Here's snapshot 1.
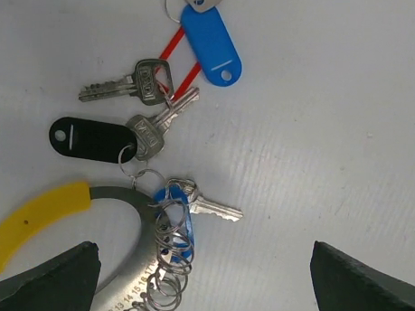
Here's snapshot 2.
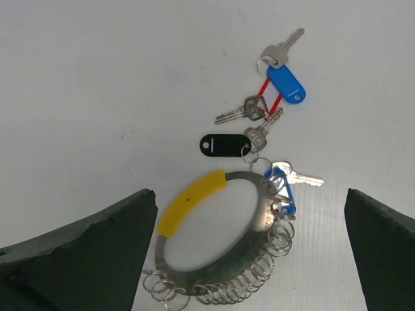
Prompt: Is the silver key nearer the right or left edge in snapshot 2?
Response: right

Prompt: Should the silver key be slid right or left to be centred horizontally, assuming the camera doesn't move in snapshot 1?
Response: right

